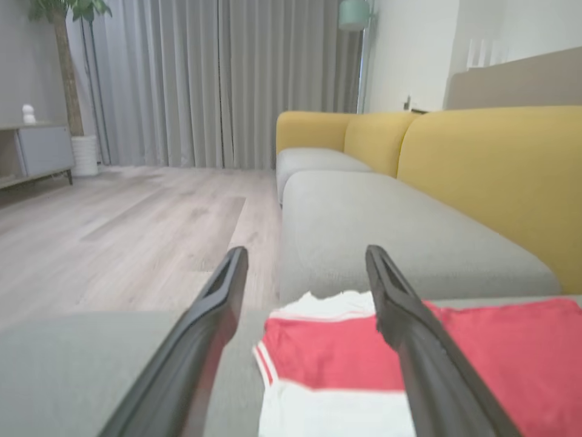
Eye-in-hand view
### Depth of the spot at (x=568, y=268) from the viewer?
That's 60.4 cm.

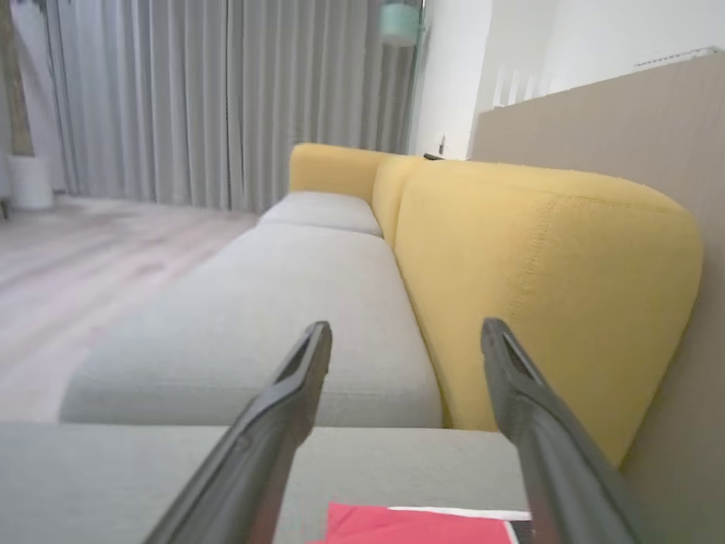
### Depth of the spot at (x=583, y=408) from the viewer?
That's 51.9 cm.

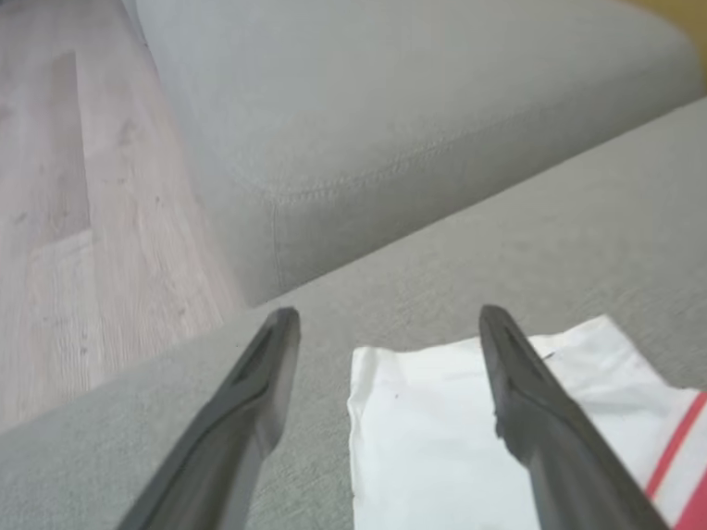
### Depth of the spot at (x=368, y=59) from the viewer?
That's 46.5 cm.

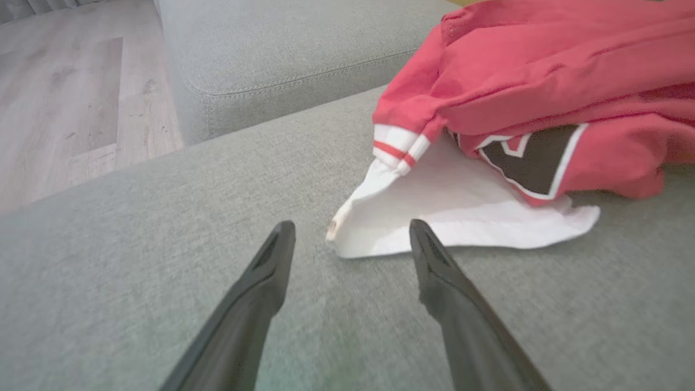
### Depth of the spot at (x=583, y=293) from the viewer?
That's 11.1 cm.

